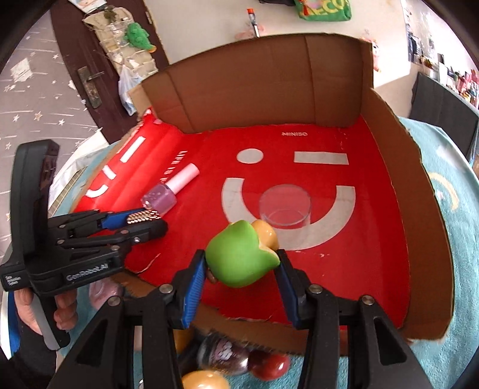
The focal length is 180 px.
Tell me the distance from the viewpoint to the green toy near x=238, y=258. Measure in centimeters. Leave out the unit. 9.5
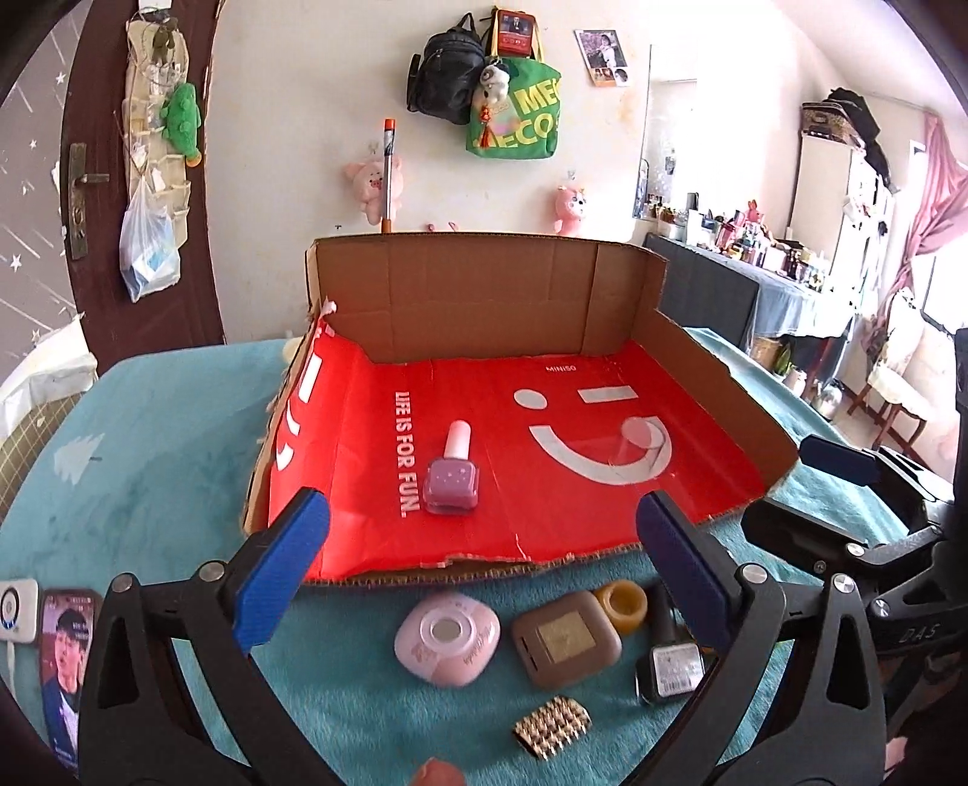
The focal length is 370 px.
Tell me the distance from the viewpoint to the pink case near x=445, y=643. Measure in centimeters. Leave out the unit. 14.5
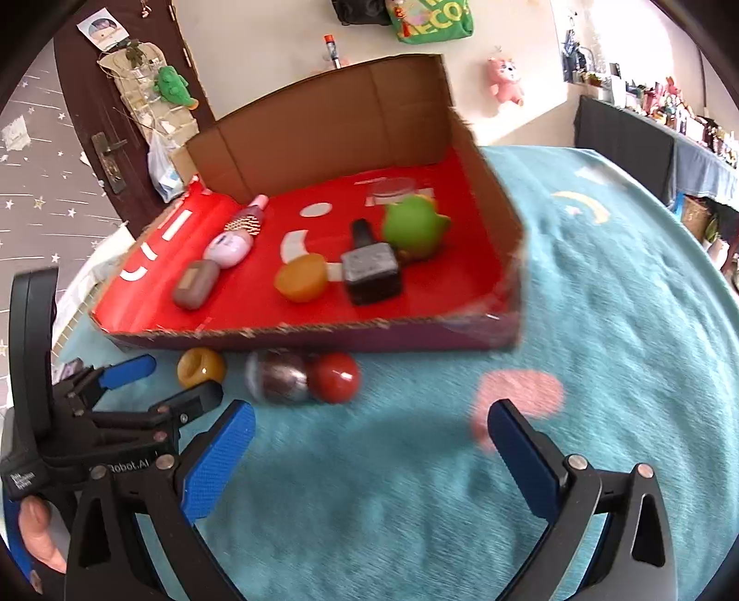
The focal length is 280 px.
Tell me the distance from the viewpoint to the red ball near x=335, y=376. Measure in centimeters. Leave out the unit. 12.7
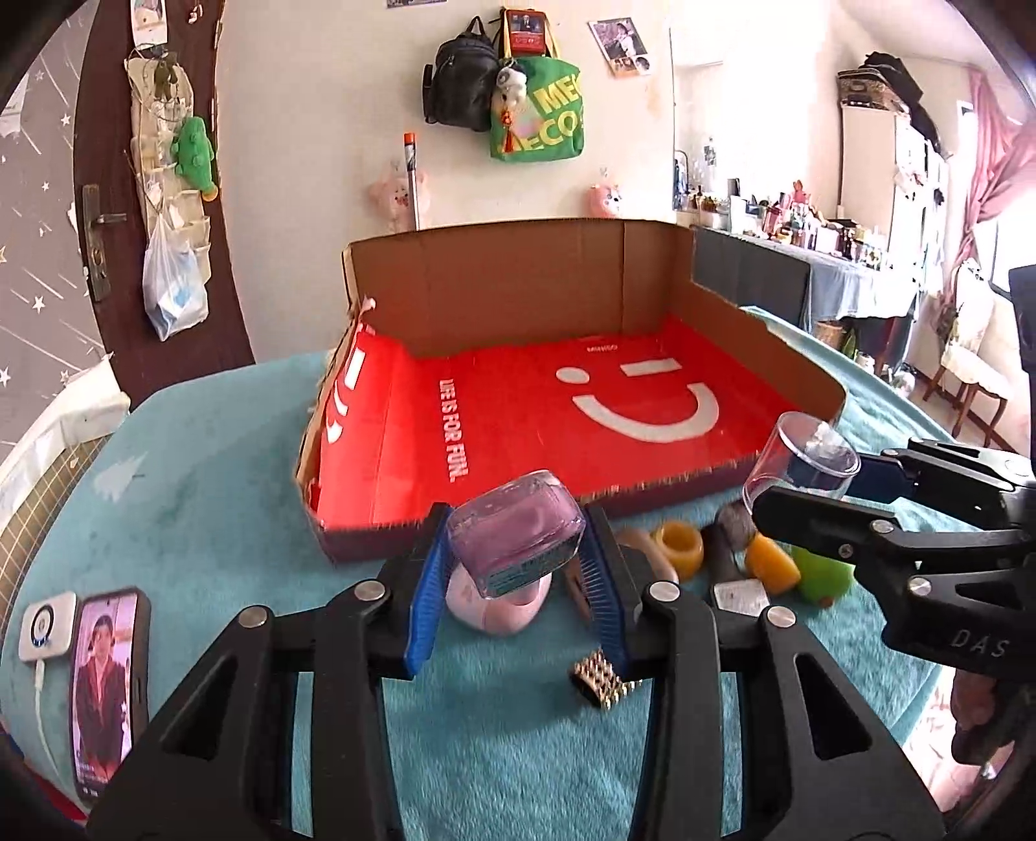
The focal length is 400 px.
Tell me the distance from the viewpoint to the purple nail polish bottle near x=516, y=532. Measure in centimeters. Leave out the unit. 9.8
